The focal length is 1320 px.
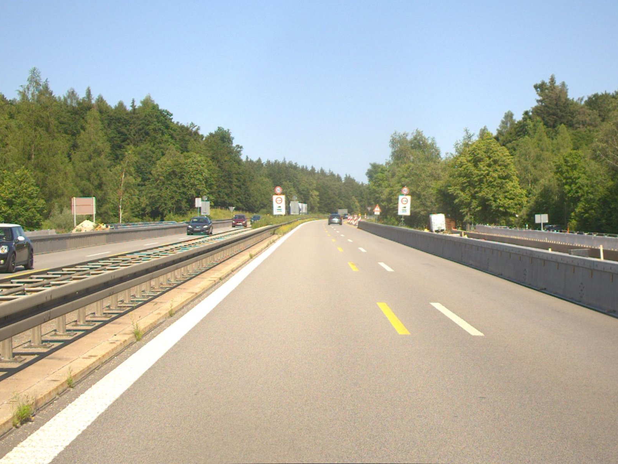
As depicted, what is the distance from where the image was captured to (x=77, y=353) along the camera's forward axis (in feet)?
42.2

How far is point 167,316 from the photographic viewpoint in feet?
57.0

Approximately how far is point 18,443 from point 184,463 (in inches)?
47.4

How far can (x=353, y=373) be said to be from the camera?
1213 cm

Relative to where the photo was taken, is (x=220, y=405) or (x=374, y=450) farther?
(x=220, y=405)

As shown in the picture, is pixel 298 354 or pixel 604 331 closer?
pixel 298 354

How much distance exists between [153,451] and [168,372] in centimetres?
389

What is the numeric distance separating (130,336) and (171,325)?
2272mm

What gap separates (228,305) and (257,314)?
5.45 feet

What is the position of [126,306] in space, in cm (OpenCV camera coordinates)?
(-262, 106, 1898)

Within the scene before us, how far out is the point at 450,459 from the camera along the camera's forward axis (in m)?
8.08

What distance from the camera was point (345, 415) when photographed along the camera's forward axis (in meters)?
9.68

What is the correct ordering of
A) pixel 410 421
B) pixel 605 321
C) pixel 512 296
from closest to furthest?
1. pixel 410 421
2. pixel 605 321
3. pixel 512 296

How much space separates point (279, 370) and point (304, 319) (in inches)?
227

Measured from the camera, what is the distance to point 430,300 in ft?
72.4

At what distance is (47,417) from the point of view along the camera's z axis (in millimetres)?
9458

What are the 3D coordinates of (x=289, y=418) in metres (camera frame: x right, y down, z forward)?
(-0.14, 1.35, 9.63)

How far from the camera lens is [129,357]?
1320 centimetres

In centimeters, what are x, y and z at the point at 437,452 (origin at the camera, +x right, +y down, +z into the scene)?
(81, 137, 827)

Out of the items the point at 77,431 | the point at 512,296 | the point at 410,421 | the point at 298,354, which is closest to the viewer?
the point at 77,431

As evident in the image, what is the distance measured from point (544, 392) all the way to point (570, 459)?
9.91 ft

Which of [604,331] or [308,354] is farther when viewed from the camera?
[604,331]

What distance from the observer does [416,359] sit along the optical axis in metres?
13.4
